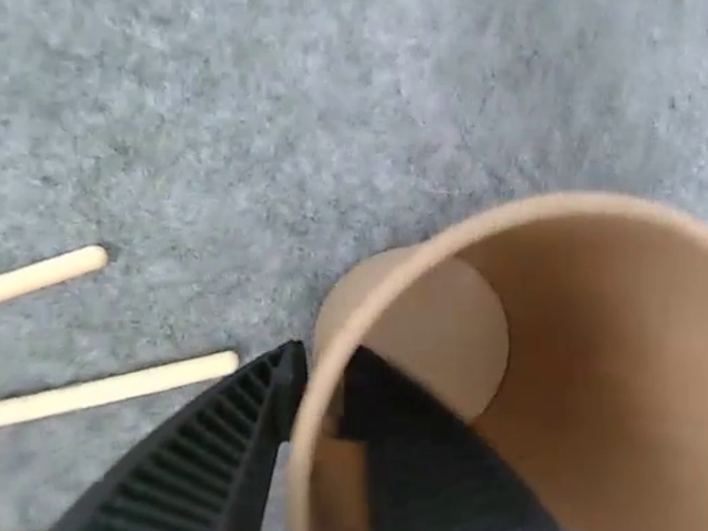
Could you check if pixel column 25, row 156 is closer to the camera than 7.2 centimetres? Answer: No
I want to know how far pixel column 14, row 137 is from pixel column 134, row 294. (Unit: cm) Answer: approx 4.6 centimetres
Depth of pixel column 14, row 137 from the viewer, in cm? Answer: The camera is 14.3 centimetres from pixel column 14, row 137.
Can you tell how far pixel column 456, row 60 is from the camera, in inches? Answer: That's 7.2 inches.
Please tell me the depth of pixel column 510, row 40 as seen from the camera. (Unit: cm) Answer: That's 18.9 centimetres.
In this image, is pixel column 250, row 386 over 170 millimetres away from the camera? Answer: No
